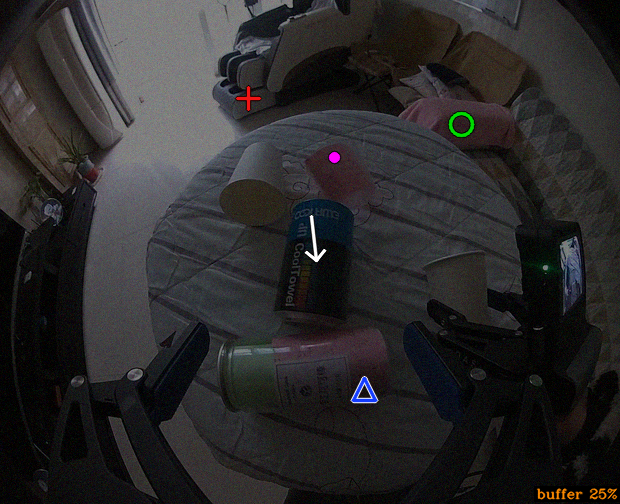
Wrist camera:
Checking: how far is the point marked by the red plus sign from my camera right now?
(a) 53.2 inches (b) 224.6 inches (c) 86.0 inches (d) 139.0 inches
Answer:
a
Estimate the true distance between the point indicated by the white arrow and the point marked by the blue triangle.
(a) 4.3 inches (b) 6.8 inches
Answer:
a
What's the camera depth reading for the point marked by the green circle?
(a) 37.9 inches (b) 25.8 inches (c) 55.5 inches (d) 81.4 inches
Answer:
b
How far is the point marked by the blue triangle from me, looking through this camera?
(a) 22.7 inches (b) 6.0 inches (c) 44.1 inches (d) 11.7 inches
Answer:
b
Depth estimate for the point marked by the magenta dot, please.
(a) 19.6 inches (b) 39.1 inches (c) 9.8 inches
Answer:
c
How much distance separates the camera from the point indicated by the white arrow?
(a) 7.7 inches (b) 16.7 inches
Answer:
a
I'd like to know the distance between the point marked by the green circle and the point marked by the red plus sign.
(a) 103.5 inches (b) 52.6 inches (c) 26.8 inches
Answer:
b
